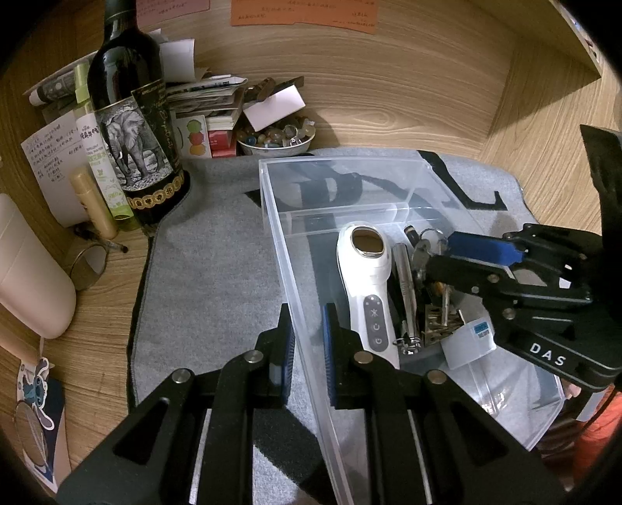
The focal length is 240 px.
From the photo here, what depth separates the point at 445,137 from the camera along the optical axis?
1.283 ft

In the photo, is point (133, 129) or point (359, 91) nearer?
point (133, 129)

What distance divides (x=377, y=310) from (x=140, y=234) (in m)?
0.267

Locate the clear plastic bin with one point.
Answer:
(272, 218)

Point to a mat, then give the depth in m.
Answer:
(214, 264), 0.200 m

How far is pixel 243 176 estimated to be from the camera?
0.259 m

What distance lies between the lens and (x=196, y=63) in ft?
0.755

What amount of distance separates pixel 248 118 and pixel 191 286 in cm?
20.8

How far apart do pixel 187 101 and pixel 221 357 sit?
24.0cm

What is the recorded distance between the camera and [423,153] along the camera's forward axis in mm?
368

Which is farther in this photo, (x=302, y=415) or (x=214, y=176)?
(x=214, y=176)

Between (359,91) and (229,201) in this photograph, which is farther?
(359,91)

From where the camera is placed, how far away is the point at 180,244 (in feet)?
0.674

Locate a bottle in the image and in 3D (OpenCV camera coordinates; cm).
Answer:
(132, 128), at (-14.0, -9.6, 13.0)

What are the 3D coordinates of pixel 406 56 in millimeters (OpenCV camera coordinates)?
(152, -313, 263)

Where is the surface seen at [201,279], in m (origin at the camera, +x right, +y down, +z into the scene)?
(-0.095, 0.025, 0.191)

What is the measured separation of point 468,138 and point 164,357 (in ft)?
2.004

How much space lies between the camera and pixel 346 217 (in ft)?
0.799

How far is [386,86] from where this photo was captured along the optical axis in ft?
1.011

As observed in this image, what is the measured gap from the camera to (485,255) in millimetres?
136
